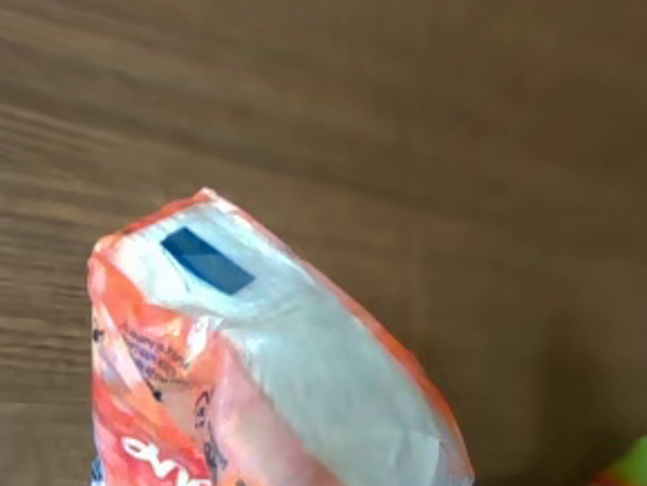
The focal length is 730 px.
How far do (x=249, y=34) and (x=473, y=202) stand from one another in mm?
85

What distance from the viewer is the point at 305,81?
210 mm

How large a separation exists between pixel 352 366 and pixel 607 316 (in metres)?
0.189

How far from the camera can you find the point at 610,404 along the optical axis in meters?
0.239

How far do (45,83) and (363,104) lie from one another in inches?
3.54

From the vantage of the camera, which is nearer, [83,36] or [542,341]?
[83,36]

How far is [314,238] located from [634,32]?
16.2cm

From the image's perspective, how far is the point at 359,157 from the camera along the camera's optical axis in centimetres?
21.4

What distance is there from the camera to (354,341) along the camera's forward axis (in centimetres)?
8.4

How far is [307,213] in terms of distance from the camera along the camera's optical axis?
202 millimetres

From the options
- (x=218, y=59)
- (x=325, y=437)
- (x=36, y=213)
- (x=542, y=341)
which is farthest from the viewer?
(x=542, y=341)

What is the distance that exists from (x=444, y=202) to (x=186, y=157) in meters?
0.081

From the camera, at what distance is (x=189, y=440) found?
0.087m

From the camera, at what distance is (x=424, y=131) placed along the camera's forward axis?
226 millimetres

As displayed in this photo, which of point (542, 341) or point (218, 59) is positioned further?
point (542, 341)

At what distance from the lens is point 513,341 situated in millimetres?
226

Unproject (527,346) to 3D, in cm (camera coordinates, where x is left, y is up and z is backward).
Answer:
(-6.3, -3.2, -22.8)

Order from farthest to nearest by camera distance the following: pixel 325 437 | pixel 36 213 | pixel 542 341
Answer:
pixel 542 341
pixel 36 213
pixel 325 437

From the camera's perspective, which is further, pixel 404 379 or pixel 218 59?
pixel 218 59

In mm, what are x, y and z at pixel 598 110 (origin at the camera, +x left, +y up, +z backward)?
(-97, 46, -262)

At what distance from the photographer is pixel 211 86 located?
0.197m

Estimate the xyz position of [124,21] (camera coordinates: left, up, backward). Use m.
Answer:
(0.052, 0.058, -0.189)

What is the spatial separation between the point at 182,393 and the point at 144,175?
111mm
